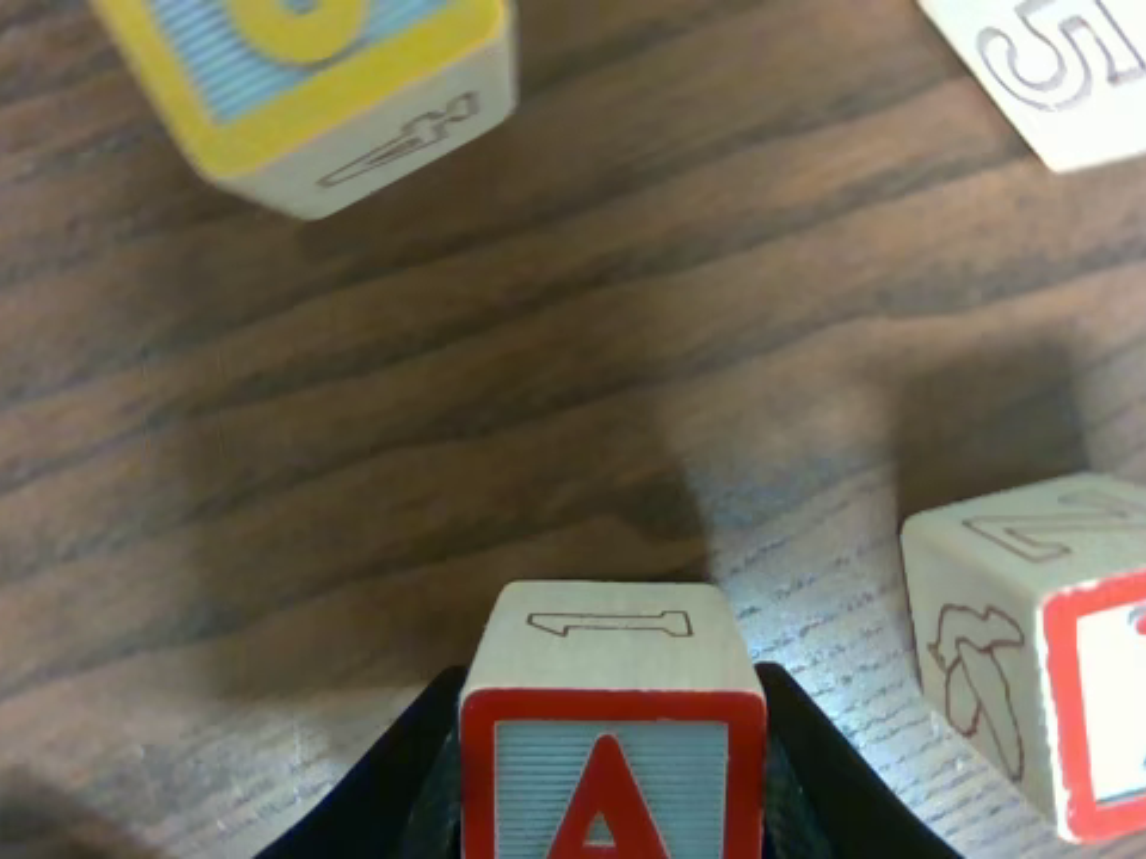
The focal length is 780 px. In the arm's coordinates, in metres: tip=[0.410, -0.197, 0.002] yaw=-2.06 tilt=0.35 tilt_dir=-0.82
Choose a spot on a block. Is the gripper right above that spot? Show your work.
Block: pixel (1106, 595)
Spot straight below the gripper: (597, 704)
Error right in the image ≈ 0.050 m
Error up in the image ≈ 0.020 m
Image right, in the arm's axes = (cos(yaw), sin(yaw)) = (cos(-2.06), sin(-2.06)) = (-0.470, -0.883)
Image up, in the arm's axes = (-sin(yaw), cos(yaw)) = (0.883, -0.470)
Move = error right * image right + error up * image up = 0.050 * (-0.470, -0.883) + 0.020 * (0.883, -0.470) = (-0.006, -0.054) m
Goal = tip + move = (0.410, -0.197) + (-0.006, -0.054) = (0.404, -0.251) m
Distance to move = sqrt((-0.006)^2 + (-0.054)^2) = 0.054 m
Lined up (within 0.02 m)? 0.054 >= 0.02, so no
